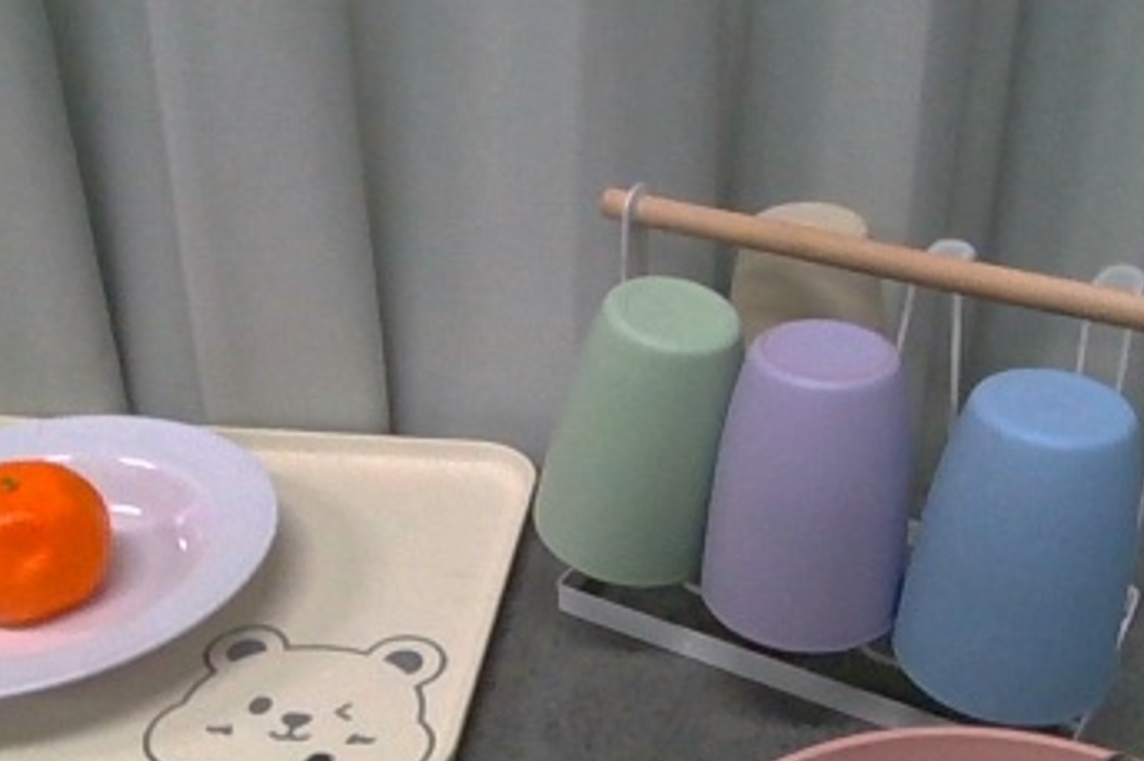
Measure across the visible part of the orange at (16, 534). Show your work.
Actual size: about 7.2 cm
Edge pixels: (16, 460), (16, 623)
Size in the image = 623 - 460 = 163 px
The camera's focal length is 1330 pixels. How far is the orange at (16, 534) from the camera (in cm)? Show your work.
Depth = focal length * actual size / size in the image = 1330 * 7.2 / 163 = 58.7 cm
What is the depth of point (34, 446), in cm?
68.4
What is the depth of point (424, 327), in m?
0.710
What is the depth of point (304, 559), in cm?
64.2
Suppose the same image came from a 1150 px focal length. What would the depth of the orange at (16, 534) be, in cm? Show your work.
Depth = focal length * actual size / size in the image = 1150 * 7.2 / 163 = 50.8 cm
